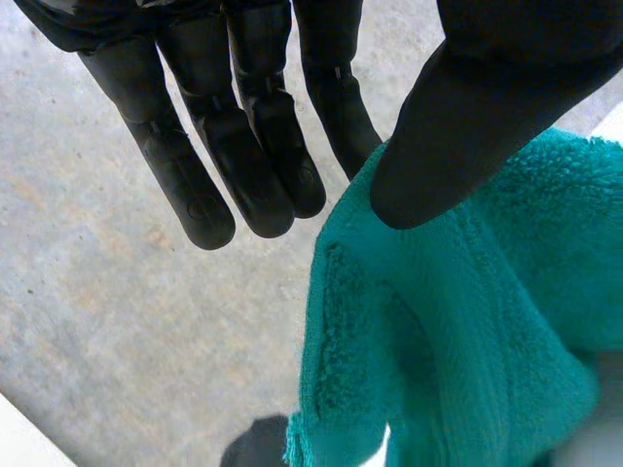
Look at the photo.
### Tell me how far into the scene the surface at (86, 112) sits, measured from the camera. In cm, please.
60.5cm, roughly.

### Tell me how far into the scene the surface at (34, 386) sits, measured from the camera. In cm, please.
58.0cm, roughly.

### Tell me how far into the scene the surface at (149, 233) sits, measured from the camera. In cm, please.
61.7cm, roughly.

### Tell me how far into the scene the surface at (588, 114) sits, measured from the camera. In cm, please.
77.5cm, roughly.

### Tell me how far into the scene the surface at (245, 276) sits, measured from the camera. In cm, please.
64.1cm, roughly.

